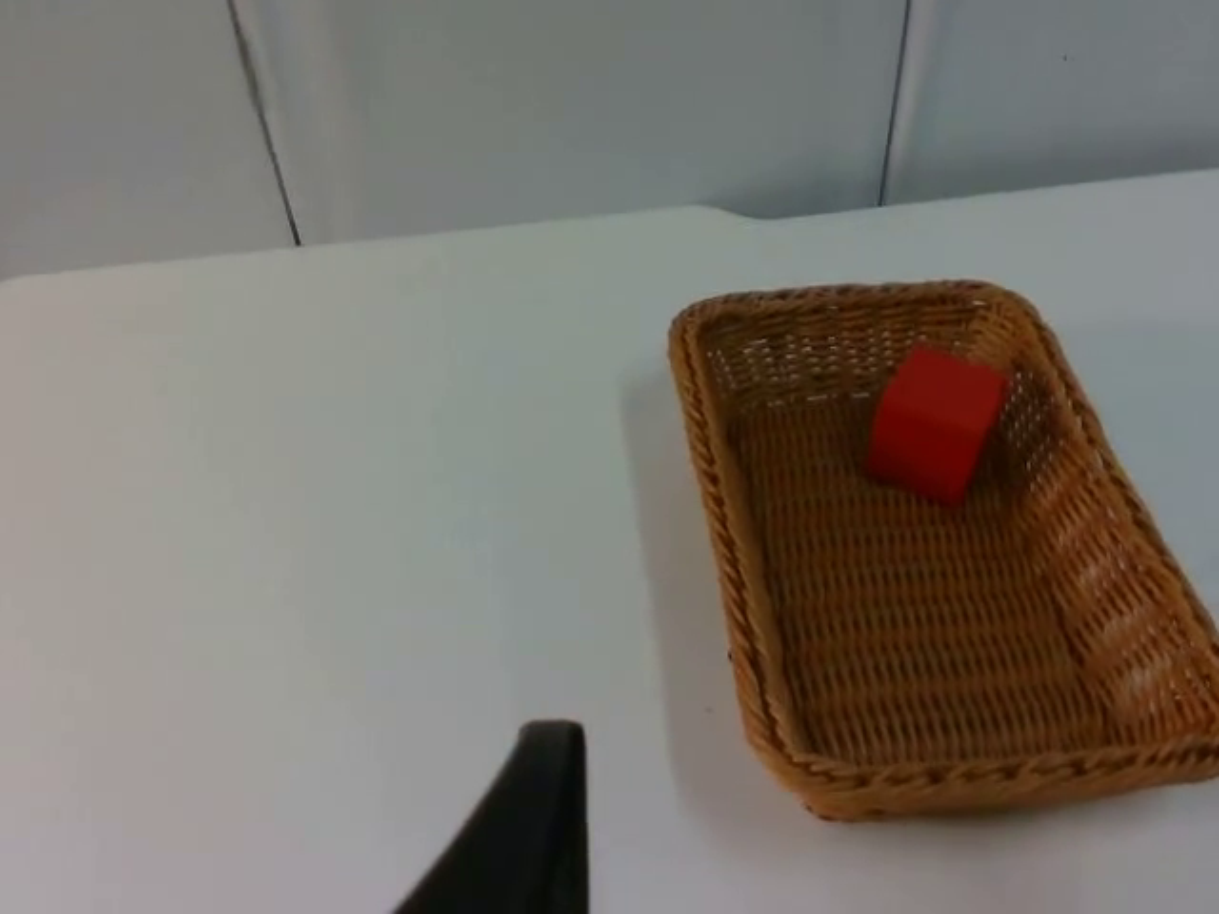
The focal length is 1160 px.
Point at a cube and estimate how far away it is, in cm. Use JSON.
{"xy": [934, 421], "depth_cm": 53.5}
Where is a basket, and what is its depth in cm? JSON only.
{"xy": [709, 478], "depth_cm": 51.6}
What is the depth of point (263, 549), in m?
0.576
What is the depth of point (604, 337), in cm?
69.2
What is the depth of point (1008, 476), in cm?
57.5
